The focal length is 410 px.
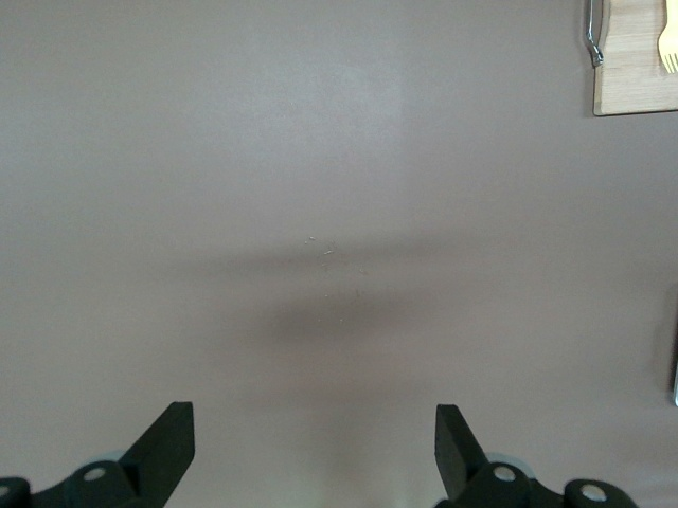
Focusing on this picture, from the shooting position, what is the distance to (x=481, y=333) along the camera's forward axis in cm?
59.1

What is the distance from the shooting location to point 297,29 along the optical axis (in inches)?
19.31

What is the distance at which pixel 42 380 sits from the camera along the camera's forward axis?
58.1 cm

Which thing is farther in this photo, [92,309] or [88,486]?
[92,309]

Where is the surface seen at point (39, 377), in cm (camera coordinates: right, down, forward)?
(-43.1, 16.9, 58.0)

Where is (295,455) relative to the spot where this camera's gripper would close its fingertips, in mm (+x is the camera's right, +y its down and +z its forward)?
(-62, 240, 461)

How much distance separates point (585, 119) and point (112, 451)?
81.5cm

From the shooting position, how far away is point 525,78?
0.514 metres

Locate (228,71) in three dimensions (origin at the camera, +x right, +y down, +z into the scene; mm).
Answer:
(-139, -229, 498)

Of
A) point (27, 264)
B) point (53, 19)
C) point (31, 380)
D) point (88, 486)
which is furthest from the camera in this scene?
point (31, 380)

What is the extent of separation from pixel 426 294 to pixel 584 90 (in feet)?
1.089

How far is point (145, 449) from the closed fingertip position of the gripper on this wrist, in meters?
0.066

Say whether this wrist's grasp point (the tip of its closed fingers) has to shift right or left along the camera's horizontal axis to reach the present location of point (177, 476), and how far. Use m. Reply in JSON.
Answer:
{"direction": "left", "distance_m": 0.044}

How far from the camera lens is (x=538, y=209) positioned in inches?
21.75

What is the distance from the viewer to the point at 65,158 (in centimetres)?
51.4

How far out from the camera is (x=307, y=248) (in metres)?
0.552

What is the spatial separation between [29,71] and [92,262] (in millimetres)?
241

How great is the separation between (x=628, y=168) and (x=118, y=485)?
2.130 ft

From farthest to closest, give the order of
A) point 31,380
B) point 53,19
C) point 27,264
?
point 31,380
point 27,264
point 53,19

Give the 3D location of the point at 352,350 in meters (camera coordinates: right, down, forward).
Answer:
(0.014, 0.132, 0.589)

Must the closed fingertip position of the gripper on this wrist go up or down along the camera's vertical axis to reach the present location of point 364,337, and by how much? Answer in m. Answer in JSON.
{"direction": "down", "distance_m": 0.050}

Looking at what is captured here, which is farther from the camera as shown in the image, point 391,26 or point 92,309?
point 92,309

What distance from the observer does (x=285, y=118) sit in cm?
51.3

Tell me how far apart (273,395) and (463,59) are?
52.1cm

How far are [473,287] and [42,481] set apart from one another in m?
0.704

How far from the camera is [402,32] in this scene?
49.6cm

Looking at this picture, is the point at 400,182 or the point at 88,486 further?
the point at 400,182
